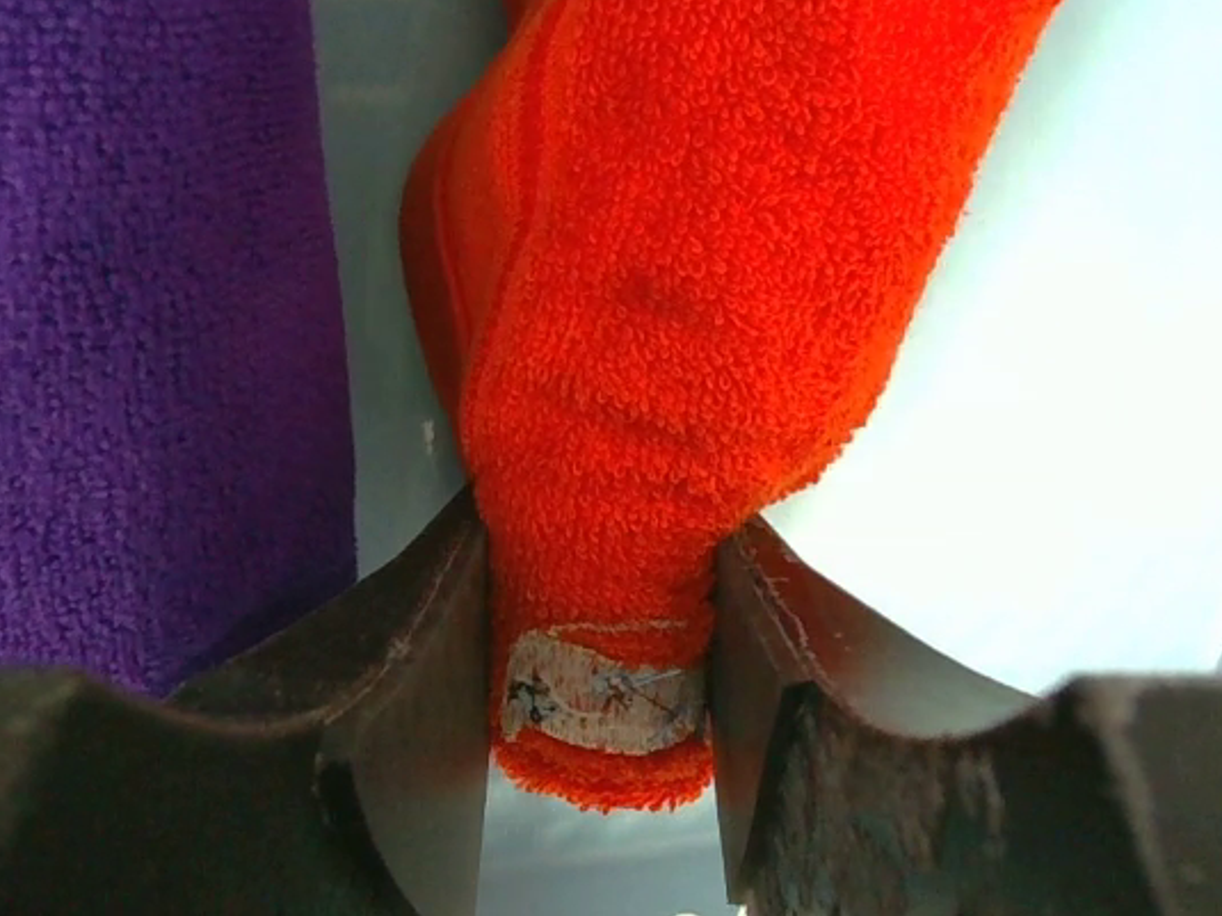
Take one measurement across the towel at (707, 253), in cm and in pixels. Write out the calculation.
Real size ≈ 6.6 cm
Opposite edges: (435, 130), (899, 341)
Size in the image = √((899 - 435)² + (341 - 130)²) = 510 px
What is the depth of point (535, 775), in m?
0.12
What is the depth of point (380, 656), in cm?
8.2
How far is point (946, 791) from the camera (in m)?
0.05
